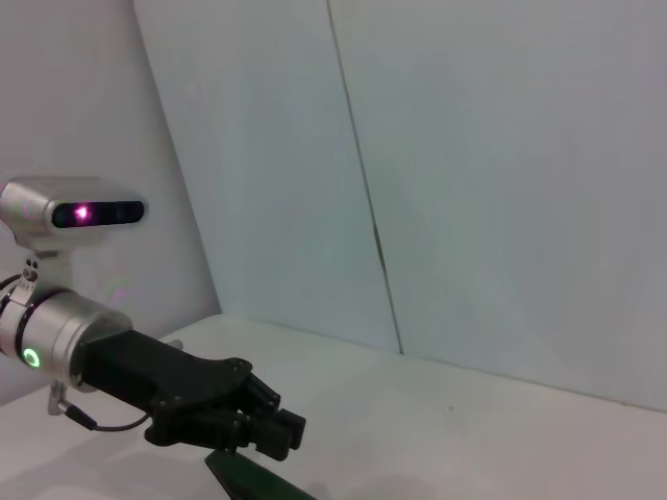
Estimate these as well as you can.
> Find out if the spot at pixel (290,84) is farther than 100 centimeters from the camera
No.
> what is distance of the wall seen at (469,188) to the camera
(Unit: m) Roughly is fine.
0.58 meters.
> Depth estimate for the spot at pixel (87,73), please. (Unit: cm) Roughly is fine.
90 centimeters.
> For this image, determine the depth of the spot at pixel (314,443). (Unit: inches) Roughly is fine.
23 inches.
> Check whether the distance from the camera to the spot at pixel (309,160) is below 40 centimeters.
No.
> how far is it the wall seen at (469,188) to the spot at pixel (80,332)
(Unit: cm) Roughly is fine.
35 centimeters.
